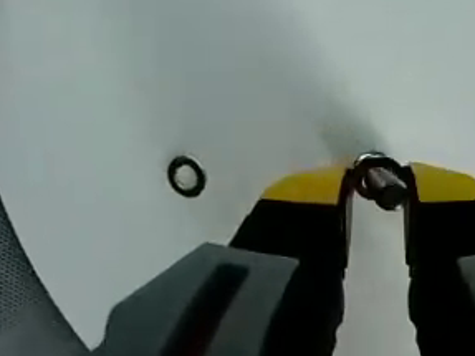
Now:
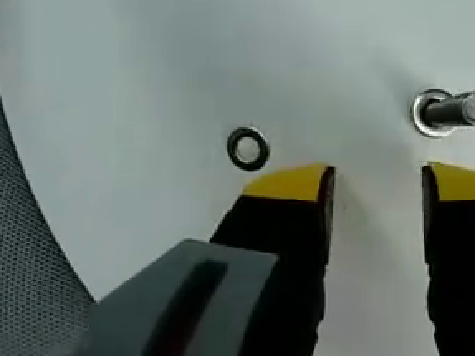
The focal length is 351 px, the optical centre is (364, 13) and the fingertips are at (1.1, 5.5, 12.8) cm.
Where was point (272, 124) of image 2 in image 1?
[214, 151]
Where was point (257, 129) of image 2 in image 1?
[194, 158]
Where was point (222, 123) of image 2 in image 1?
[168, 150]
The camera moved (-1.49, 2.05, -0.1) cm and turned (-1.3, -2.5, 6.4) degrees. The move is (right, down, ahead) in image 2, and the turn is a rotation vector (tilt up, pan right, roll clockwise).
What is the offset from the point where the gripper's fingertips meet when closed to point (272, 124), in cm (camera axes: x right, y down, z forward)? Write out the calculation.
Match in image 1: (214, 151)
Lens distortion: too large to triangulate
Depth by eye ≈ 14.4 cm
Right of the camera ≈ -4.0 cm
Down from the camera ≈ 4.9 cm
From the fingertips = (right, down, depth) - fingertips = (-4.0, 4.9, 14.4) - (1.1, 5.5, 12.8) = (-5.1, -0.6, 1.6) cm
Between the fingers? no
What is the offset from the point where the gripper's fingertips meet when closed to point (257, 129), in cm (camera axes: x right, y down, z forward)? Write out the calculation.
Match in image 1: (194, 158)
Lens distortion: too large to triangulate
Depth by eye ≈ 14.2 cm
Right of the camera ≈ -4.7 cm
Down from the camera ≈ 5.1 cm
From the fingertips = (right, down, depth) - fingertips = (-4.7, 5.1, 14.2) - (1.1, 5.5, 12.8) = (-5.8, -0.4, 1.4) cm
Between the fingers? no
